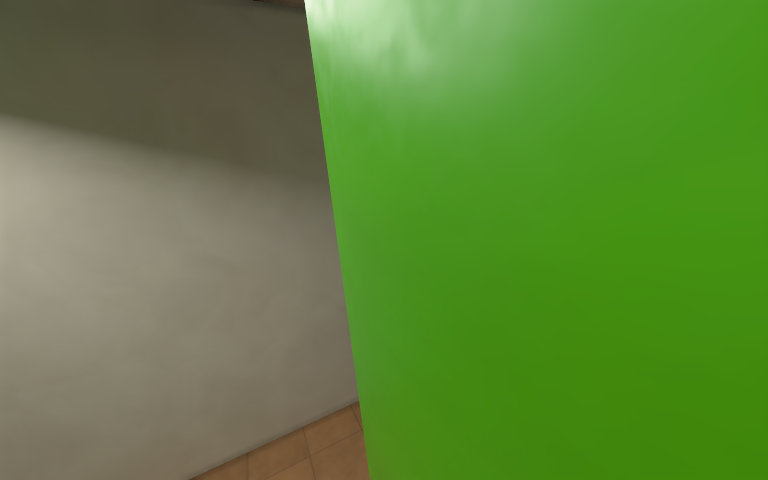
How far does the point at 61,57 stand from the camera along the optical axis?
3.062 feet

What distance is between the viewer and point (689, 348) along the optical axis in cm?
6.6

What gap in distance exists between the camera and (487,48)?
0.328 ft

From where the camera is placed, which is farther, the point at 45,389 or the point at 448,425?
the point at 45,389

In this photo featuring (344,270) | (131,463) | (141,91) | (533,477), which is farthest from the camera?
(131,463)

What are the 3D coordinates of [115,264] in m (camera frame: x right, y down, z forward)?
(-1.078, 0.098, 1.100)

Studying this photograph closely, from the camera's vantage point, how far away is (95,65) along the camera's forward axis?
972mm

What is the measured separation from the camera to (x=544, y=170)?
0.09m

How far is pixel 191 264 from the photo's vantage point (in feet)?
3.99

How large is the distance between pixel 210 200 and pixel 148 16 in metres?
0.69

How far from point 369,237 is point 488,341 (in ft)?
0.45

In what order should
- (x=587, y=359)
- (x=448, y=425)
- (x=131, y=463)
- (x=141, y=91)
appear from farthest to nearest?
(x=131, y=463)
(x=141, y=91)
(x=448, y=425)
(x=587, y=359)

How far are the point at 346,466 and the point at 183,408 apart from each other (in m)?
0.84

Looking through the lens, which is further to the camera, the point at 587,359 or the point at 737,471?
the point at 587,359

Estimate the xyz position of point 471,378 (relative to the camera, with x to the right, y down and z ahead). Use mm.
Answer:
(47, 74, 147)

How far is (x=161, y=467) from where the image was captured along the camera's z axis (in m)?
1.32

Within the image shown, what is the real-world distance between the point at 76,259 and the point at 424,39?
151.5 cm

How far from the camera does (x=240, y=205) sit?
1258 mm

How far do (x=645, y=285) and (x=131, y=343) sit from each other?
165.0cm

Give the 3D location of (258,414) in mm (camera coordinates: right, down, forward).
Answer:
(-681, 947, 1487)

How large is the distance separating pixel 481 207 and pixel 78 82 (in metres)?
1.50

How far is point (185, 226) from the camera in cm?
118.0
